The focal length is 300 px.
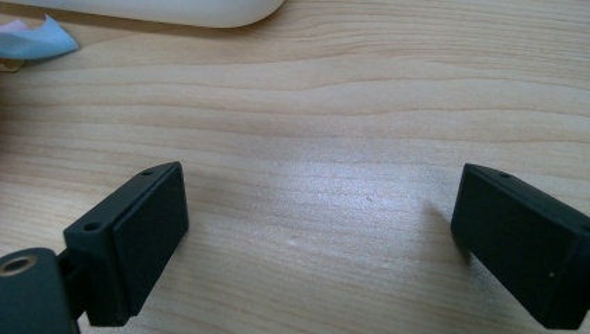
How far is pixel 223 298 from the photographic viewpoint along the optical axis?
0.288ft

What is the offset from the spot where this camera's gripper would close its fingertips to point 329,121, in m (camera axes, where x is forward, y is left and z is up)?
(0.003, -0.004, 0.024)

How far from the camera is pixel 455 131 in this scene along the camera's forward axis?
0.114 m

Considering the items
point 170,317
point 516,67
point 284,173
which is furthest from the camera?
point 516,67

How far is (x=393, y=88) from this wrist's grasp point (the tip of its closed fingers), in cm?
5.1

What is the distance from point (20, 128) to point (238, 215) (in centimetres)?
9.3

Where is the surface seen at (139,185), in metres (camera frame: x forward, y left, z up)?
(0.072, 0.037, -0.005)

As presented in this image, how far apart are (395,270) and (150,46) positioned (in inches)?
5.30

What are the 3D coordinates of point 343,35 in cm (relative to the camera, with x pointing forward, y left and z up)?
(13.8, -2.2, 6.0)

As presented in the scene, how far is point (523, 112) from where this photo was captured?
0.118 metres

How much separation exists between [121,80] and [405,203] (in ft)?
0.400

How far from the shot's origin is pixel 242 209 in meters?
0.100

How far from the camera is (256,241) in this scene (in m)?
0.095

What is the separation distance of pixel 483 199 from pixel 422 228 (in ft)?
0.082

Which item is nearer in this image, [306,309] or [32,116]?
[306,309]

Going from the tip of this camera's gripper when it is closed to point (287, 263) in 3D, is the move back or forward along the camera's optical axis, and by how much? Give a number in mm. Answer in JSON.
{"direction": "back", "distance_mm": 20}

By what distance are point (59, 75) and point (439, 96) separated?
15.8 centimetres

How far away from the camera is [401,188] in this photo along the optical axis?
103 millimetres

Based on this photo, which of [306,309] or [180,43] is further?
[180,43]

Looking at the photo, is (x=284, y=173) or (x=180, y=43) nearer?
(x=284, y=173)

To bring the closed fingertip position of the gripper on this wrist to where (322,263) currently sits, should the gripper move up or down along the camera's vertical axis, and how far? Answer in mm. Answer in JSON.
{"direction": "down", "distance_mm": 23}

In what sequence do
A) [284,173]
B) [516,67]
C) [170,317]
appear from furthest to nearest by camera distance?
[516,67]
[284,173]
[170,317]

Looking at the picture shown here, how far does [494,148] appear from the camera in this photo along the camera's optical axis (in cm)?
11.0

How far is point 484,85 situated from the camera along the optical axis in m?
0.124

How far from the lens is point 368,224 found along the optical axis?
3.83 inches

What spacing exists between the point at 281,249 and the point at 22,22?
155 mm

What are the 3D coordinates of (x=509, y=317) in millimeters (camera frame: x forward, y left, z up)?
(85, -61, -43)
